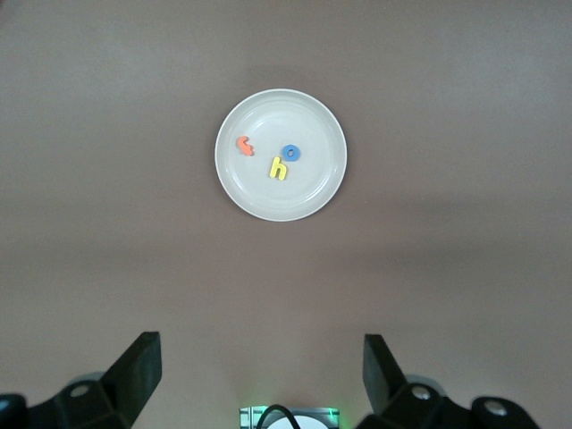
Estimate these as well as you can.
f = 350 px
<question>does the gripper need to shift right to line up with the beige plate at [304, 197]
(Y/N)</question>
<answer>Y</answer>
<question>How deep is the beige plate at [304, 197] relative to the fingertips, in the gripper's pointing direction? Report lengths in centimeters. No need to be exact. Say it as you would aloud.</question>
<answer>forty centimetres</answer>
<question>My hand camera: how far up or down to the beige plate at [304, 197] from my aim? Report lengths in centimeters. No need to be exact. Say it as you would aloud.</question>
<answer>up four centimetres</answer>
